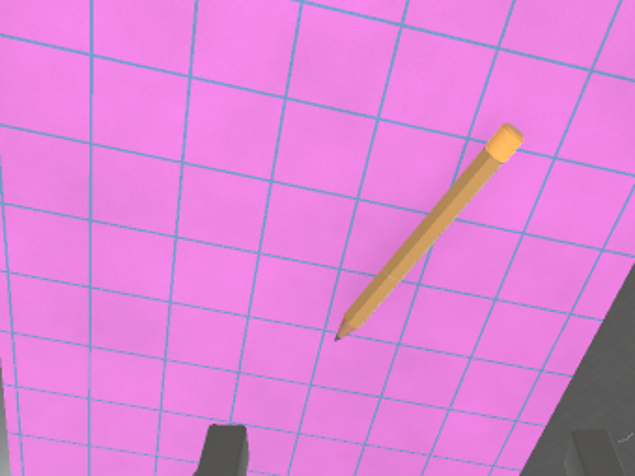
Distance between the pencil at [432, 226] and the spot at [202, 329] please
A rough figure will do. 4 inches
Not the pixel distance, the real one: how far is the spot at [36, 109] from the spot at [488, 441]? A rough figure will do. 8 inches
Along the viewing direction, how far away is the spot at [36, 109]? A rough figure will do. 9 inches
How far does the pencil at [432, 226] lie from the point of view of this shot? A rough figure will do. 9 inches
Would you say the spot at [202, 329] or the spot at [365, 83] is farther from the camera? the spot at [202, 329]
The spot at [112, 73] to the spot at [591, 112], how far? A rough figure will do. 6 inches
